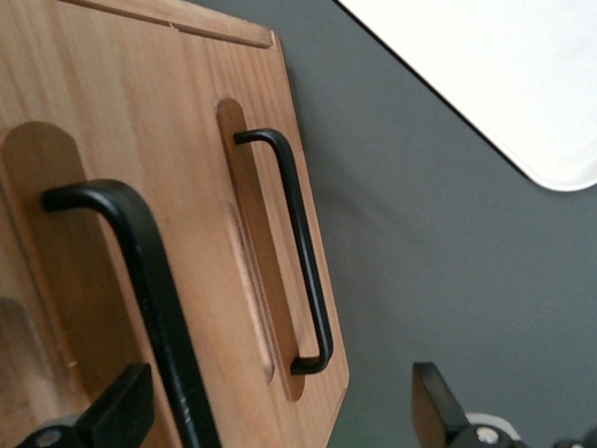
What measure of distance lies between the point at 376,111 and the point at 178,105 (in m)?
0.198

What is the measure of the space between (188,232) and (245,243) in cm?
6.0

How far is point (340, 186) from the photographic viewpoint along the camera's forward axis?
1.310 feet

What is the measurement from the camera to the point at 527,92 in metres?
0.327

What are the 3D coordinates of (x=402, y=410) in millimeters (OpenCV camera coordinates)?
(105, 188, 443)

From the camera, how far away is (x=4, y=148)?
0.130 m

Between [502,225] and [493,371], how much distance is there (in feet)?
0.459

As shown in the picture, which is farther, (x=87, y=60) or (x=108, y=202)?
(x=87, y=60)

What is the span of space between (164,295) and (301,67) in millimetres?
292

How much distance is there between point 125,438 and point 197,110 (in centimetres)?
17.0

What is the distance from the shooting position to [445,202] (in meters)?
0.372

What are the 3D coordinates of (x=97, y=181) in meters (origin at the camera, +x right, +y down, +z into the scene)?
(-0.063, -0.013, 0.138)

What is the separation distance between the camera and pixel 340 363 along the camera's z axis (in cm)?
42.5

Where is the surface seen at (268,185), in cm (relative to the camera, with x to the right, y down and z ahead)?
(-2.1, -2.7, 31.0)

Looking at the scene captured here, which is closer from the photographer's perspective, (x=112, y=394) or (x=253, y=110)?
(x=112, y=394)

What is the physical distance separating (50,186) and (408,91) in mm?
290

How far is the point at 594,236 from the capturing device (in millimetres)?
341

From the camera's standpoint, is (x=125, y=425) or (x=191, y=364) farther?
(x=191, y=364)

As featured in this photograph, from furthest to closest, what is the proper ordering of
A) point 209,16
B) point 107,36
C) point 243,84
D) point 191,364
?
point 243,84 → point 209,16 → point 107,36 → point 191,364

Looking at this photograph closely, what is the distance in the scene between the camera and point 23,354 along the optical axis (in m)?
0.131

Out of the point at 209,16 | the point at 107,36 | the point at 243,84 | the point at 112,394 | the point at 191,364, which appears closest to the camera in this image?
the point at 112,394

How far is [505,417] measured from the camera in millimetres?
408

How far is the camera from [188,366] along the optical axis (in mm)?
147
